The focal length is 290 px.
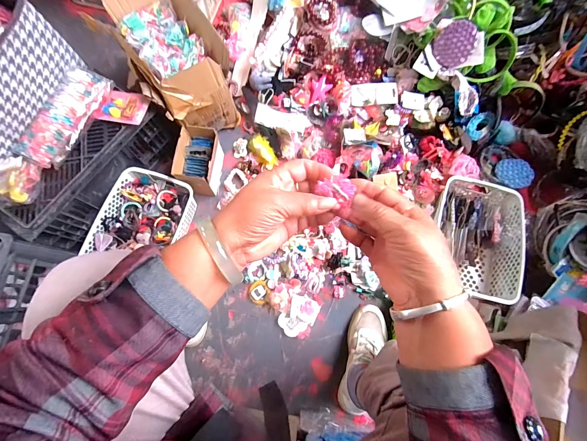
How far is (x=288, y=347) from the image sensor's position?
72.9cm

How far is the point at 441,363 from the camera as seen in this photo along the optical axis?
22.6cm

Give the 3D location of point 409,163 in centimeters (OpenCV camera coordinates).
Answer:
(34.4, -16.8, 85.9)

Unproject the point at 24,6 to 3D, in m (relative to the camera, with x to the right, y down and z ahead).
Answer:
(-0.483, -0.383, 0.521)

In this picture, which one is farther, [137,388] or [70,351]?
[137,388]

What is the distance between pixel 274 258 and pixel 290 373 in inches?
11.22

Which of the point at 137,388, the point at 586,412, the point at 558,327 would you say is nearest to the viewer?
the point at 137,388

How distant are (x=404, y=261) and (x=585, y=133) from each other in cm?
94.6

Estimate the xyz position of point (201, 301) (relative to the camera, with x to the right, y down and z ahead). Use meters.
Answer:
(-0.085, 0.074, 0.268)

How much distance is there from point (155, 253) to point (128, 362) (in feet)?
0.294

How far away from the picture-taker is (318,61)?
33.81 inches

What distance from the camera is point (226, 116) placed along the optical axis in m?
0.816

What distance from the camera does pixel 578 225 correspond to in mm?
646

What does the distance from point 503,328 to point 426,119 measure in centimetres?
57.6

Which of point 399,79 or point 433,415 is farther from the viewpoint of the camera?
point 399,79

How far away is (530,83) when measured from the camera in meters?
0.805

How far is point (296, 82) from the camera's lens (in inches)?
34.62

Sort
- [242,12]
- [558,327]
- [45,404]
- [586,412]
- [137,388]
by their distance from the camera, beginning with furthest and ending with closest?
[242,12]
[586,412]
[558,327]
[137,388]
[45,404]

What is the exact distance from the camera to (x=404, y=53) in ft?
2.793

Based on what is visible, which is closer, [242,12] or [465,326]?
[465,326]

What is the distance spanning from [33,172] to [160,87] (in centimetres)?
31.5

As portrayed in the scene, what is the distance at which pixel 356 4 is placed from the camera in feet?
2.809

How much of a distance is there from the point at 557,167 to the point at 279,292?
861 millimetres
